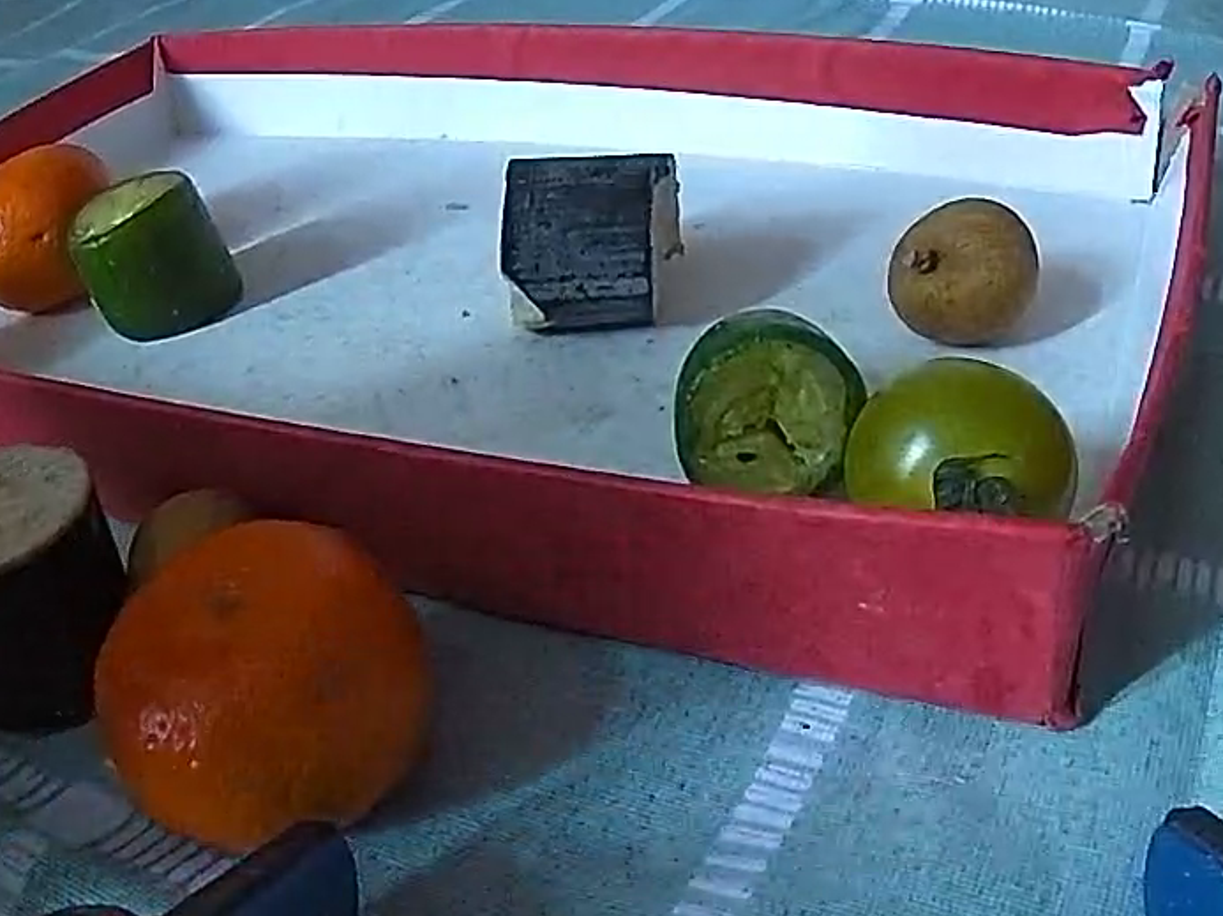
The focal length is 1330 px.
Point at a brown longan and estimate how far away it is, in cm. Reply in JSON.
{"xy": [960, 272], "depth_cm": 24.6}
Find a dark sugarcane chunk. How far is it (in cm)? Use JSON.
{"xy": [588, 242], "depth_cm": 25.4}
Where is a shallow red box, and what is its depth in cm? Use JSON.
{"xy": [484, 510], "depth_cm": 18.4}
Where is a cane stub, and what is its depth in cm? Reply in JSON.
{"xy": [11, 606], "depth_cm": 16.9}
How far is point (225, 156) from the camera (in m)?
0.370
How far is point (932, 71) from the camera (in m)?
0.316
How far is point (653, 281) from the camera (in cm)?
25.7
